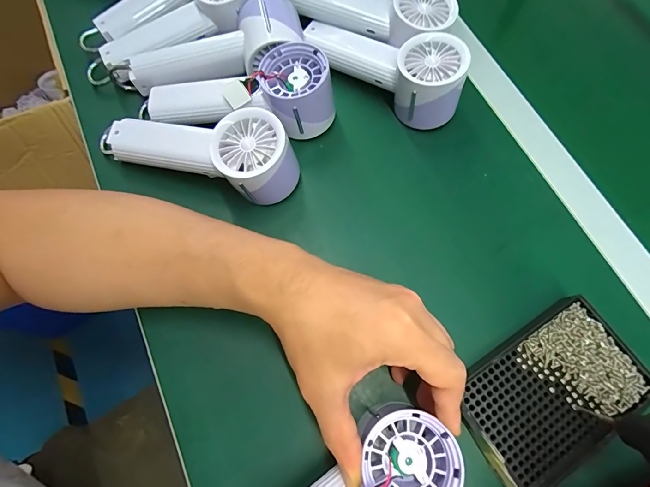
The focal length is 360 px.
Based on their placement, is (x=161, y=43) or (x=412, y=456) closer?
(x=412, y=456)

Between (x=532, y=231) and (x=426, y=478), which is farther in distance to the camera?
(x=532, y=231)

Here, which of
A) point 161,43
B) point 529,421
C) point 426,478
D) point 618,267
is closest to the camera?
point 426,478

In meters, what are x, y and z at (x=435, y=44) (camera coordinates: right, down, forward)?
(0.100, -0.181, 0.325)

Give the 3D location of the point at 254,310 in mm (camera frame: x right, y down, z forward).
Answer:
(-47, 45, 237)

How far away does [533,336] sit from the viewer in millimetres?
285

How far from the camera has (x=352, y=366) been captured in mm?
207

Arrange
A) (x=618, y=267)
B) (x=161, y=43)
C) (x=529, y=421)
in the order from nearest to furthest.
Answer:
(x=529, y=421)
(x=618, y=267)
(x=161, y=43)

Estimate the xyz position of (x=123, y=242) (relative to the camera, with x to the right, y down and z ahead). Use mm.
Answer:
(-141, 0, 250)

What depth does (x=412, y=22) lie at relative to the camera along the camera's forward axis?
34.2cm

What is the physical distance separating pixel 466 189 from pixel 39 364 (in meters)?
1.177

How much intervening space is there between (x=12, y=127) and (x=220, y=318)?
0.315 meters

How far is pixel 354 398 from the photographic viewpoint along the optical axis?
0.284m

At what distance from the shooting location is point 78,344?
0.992 m

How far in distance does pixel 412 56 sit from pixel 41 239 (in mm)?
337

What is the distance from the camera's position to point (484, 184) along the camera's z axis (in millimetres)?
350

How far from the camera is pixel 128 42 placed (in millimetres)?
362

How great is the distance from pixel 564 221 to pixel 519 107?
0.123 meters

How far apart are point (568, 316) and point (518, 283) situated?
4.7cm

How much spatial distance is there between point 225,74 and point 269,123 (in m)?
0.106

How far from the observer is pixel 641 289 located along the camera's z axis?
313 millimetres

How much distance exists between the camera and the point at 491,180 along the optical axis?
1.146 feet

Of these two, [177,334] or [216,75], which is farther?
[216,75]
